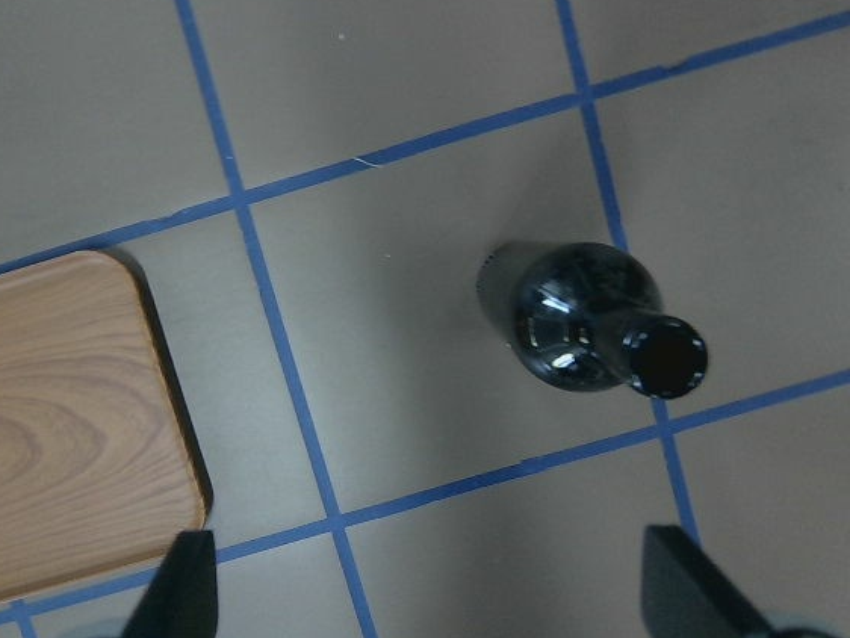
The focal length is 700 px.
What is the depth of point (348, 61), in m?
0.475
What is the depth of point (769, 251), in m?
0.479
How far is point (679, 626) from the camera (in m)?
0.129
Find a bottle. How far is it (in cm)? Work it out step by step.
Location: (575, 307)
Edge pixels: (586, 390), (598, 244)
Apparent size = sqrt((598 - 586)^2 + (390 - 244)^2) = 146 px
Actual size ≈ 6.9 cm
Distance = focal length * actual size / apparent size = 700 * 6.9 / 146 = 33.1 cm
